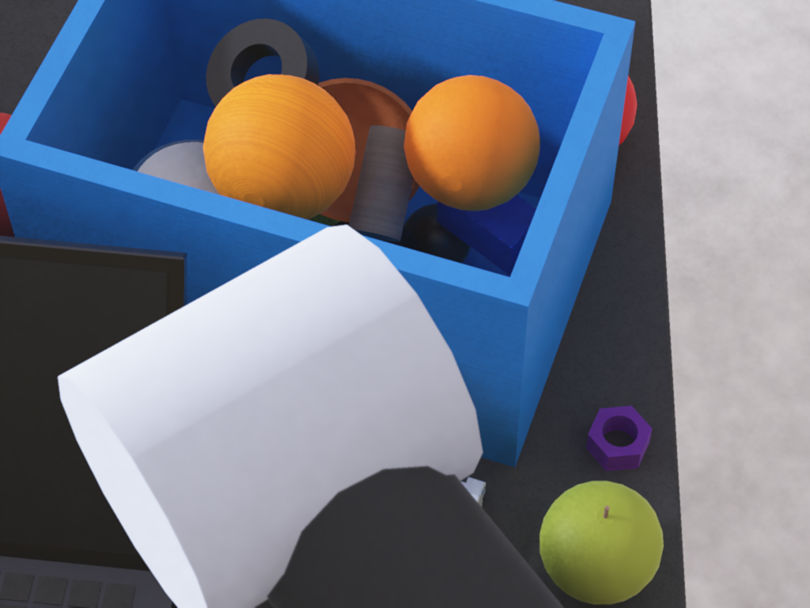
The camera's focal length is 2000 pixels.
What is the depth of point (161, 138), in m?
1.281
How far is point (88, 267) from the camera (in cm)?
103.3
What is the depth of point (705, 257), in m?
2.351
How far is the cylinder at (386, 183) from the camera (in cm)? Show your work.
Real size ≈ 2.9 cm
Edges: (359, 177), (410, 188)
Size in pixels = √((410 - 359)² + (188 - 177)²) = 52 px
Distance = focal length · real size / size in pixels = 2000 · 2.9 / 52 = 111.5 cm
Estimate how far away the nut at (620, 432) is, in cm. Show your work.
Real size ≈ 4.0 cm
Edges: (605, 469), (632, 406)
Size in pixels = √((632 - 605)² + (469 - 406)²) = 69 px
Distance = focal length · real size / size in pixels = 2000 · 4.0 / 69 = 115.9 cm
